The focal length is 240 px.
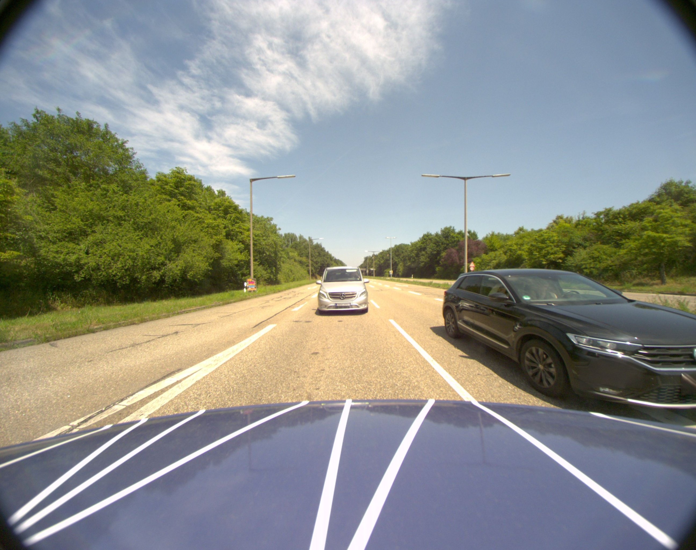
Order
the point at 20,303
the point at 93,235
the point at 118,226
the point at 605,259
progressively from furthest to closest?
the point at 605,259 → the point at 118,226 → the point at 93,235 → the point at 20,303

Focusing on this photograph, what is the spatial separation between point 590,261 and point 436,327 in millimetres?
28407

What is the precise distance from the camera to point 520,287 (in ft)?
12.8

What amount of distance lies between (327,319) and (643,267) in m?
29.3

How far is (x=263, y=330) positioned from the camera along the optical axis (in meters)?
7.40

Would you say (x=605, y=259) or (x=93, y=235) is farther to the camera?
(x=605, y=259)

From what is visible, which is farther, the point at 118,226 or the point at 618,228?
the point at 618,228

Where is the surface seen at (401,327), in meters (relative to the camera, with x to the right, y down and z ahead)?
(1.54, 1.47, 7.26)

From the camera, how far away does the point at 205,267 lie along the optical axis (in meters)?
14.6

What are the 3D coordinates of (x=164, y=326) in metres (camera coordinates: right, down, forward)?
(-6.29, 1.66, 8.31)

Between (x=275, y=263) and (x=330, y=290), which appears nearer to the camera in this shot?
(x=330, y=290)

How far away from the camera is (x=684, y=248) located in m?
19.7

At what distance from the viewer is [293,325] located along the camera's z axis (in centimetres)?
802

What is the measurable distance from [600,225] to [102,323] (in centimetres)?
4338

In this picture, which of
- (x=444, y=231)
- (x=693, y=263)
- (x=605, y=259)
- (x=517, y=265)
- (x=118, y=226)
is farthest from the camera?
(x=444, y=231)

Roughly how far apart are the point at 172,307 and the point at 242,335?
283 inches

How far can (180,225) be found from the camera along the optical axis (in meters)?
16.6

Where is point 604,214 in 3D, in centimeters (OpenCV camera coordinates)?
(2834, -698, 2720)

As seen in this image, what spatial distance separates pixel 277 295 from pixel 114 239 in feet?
33.7

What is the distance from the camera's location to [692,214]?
20.1 meters

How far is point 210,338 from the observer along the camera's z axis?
6.62m

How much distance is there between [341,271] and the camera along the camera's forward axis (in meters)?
10.3

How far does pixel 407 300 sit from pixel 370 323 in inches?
263
